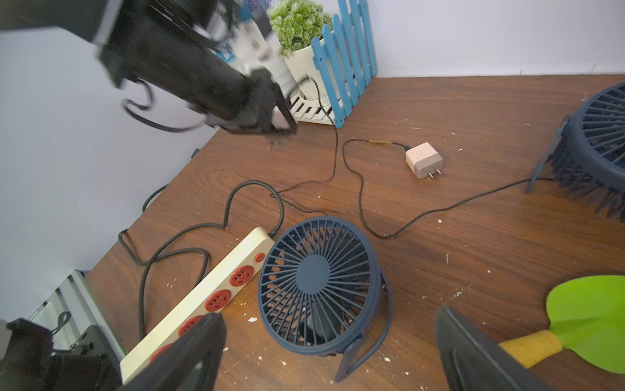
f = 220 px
Q: What distance is there between the navy desk fan at (318, 273) and pixel (233, 264) (cm)?
A: Looks like 16.5cm.
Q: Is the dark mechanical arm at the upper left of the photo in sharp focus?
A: No, the dark mechanical arm at the upper left appears blurred.
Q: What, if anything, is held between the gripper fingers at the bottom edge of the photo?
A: Nothing is visibly held.
Q: pixel (461, 359) further from lens than the navy desk fan at (318, 273)
(yes/no)
A: no
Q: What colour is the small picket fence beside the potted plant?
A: The small picket fence is light blue.
